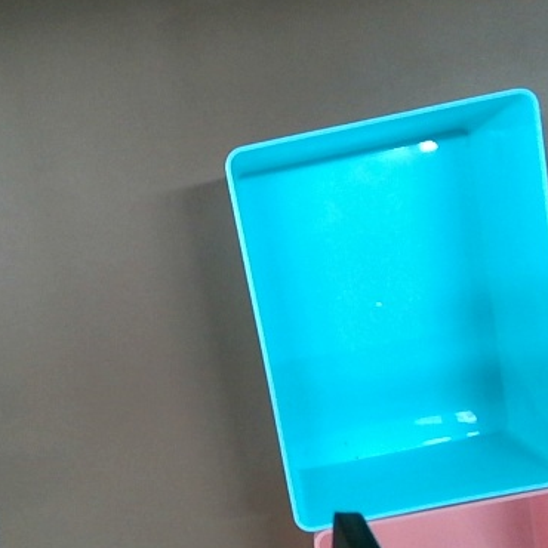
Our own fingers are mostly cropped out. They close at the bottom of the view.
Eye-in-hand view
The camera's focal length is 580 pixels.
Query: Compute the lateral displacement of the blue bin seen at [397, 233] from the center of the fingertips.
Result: right: 0.192 metres
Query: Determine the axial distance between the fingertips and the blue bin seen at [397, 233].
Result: 0.385 metres
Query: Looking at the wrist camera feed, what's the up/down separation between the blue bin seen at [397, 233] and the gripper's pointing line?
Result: up: 0.094 metres
